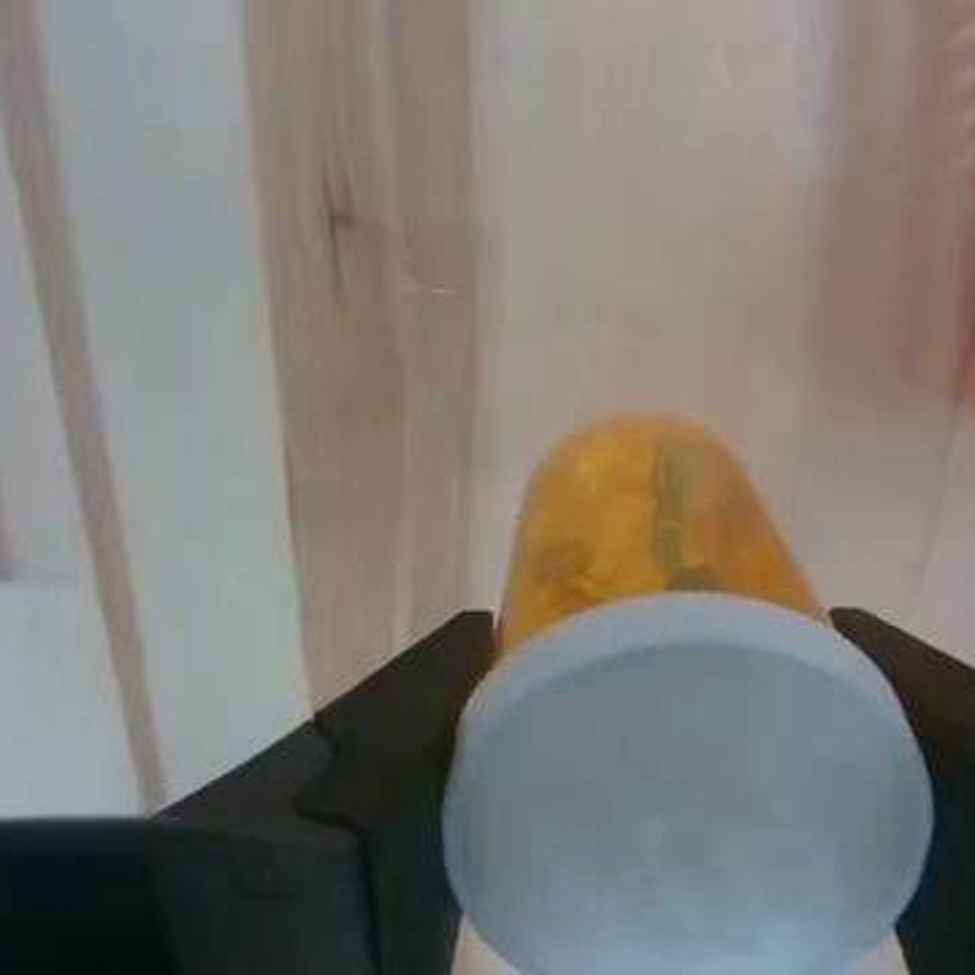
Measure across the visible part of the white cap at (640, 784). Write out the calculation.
True size: about 3.9 cm
Endpoints: (450, 784), (927, 784)
Size in the image = 927 - 450 = 477 px
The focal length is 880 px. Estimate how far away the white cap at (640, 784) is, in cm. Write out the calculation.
Distance from the camera = focal length * true size / size in the image = 880 * 3.9 / 477 = 7.2 cm
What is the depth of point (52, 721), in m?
0.203
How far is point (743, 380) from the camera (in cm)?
16.9
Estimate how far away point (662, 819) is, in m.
0.072
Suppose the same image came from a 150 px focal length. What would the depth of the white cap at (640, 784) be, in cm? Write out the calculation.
Distance from the camera = focal length * true size / size in the image = 150 * 3.9 / 477 = 1.2 cm
